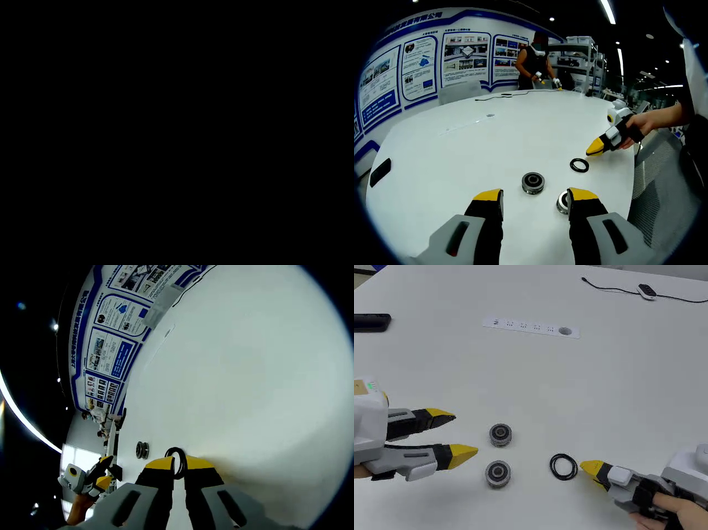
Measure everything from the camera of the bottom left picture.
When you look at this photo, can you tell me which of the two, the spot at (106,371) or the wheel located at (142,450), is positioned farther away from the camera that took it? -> the spot at (106,371)
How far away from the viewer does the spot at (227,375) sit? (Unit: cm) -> 12.1cm
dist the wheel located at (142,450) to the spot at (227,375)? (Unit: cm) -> 21.7cm
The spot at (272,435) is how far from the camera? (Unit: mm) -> 64mm
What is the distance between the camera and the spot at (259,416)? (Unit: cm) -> 7.9cm
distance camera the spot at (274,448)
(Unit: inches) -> 2.3in
